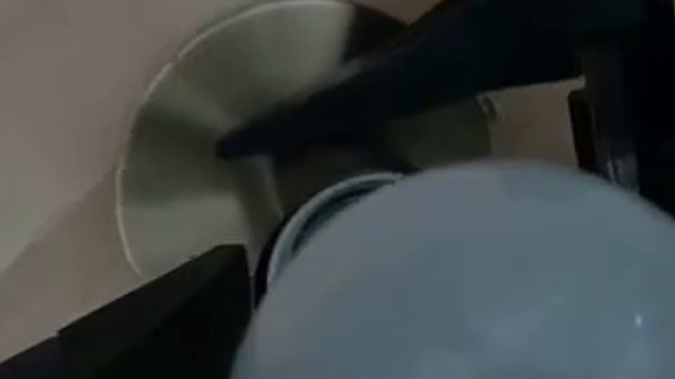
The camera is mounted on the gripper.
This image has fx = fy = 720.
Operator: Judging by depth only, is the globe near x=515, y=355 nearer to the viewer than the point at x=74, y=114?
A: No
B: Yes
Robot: B
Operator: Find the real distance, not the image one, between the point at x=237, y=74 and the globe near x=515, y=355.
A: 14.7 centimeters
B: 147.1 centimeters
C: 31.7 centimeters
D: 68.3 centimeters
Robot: A
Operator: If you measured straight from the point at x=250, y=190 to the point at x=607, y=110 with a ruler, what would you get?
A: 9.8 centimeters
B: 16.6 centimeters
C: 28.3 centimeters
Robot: A
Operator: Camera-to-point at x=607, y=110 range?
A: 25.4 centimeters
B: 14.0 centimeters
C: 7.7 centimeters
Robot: B
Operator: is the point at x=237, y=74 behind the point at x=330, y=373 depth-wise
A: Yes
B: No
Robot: A
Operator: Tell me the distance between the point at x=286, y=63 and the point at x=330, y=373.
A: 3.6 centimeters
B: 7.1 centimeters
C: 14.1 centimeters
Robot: C
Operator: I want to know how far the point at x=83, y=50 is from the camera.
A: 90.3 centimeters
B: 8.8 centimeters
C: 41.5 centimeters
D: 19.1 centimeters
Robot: D
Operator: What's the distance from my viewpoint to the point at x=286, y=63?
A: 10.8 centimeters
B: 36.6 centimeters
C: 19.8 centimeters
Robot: C
